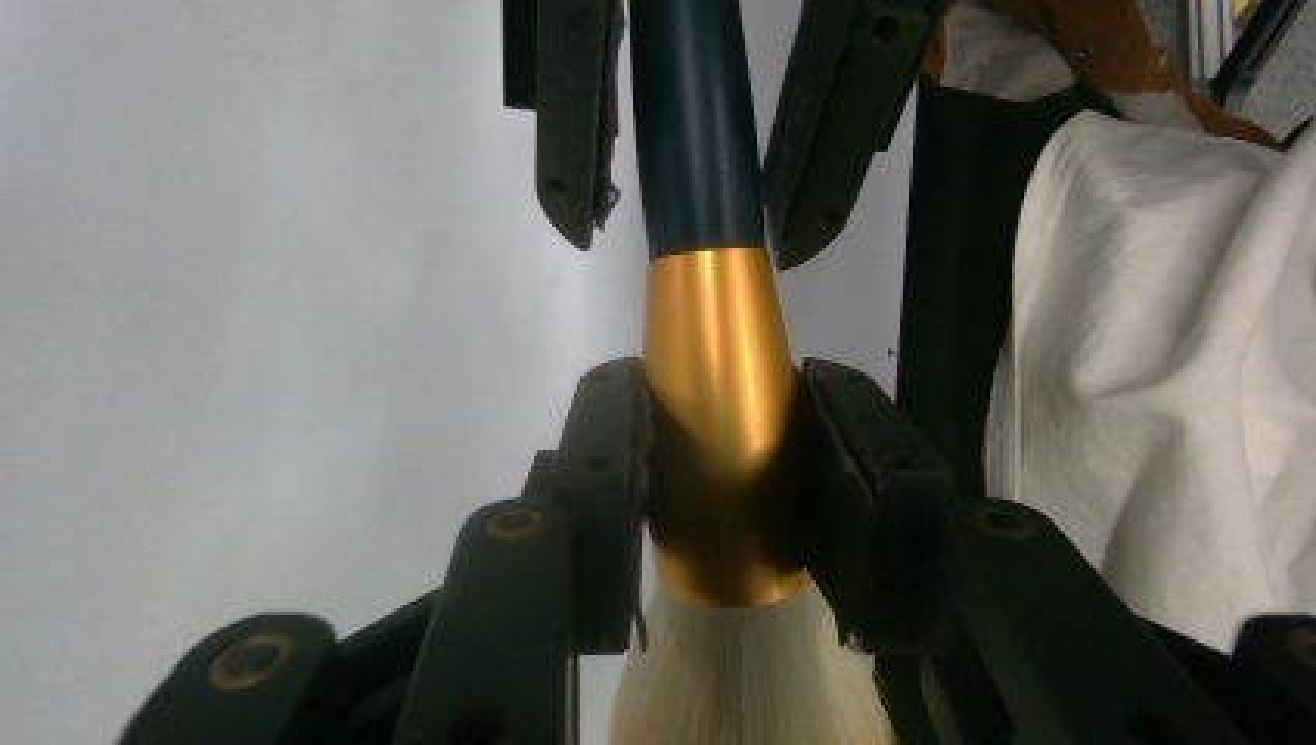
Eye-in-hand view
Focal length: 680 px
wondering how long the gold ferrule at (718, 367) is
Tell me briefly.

Physically, the gold ferrule at (718, 367) is about 41 mm in length.

